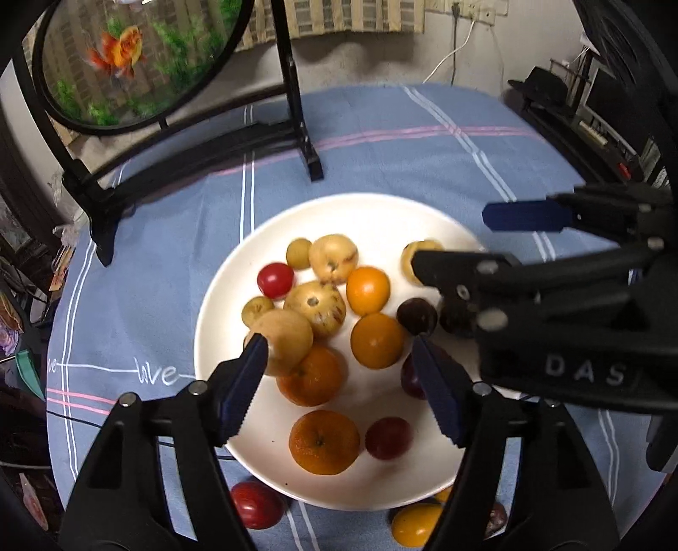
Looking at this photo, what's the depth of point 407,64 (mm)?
747

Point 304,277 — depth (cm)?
22.5

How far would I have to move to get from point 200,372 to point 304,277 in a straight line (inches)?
4.7

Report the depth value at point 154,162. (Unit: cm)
27.6

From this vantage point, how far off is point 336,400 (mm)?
173

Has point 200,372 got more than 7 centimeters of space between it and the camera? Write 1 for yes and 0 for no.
1

